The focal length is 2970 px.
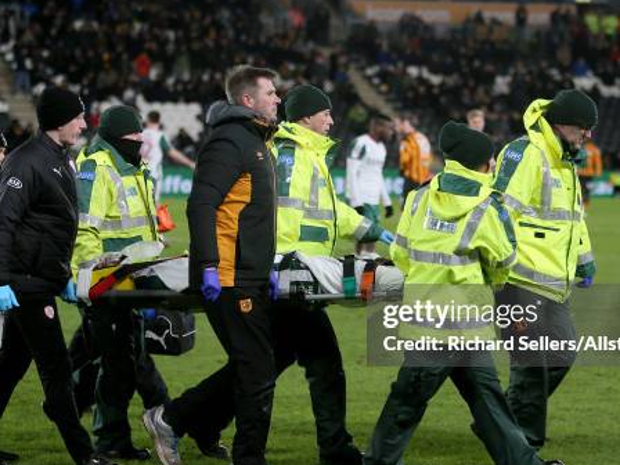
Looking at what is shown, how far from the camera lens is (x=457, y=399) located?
21.7 meters

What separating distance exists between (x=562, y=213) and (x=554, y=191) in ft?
0.46

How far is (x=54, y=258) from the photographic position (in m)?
15.8

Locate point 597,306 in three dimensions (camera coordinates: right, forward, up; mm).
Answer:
(2171, 22468, -560)

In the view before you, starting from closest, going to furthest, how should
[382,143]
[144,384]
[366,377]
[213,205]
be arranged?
[213,205]
[144,384]
[366,377]
[382,143]

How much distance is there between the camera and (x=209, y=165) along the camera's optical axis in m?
15.2

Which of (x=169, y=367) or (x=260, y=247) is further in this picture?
(x=169, y=367)

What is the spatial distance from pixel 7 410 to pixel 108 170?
112 inches

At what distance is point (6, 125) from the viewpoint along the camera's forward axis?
75.3m

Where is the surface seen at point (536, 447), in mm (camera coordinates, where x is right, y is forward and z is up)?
(1358, 17838, -1292)

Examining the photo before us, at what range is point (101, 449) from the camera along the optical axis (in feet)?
57.5

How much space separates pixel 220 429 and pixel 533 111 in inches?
106

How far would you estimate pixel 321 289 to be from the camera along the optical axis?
52.3 ft

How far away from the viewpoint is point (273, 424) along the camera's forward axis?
19702 millimetres

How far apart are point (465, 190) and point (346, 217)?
2569 millimetres

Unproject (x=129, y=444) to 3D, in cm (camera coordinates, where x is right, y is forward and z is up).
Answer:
(-107, 1759, -126)

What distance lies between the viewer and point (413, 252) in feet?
51.5

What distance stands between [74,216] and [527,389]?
3245 mm

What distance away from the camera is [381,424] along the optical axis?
15855 mm

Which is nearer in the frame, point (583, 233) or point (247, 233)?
point (247, 233)

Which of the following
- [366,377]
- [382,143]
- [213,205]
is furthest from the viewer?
[382,143]

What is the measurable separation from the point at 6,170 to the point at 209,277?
1428 millimetres
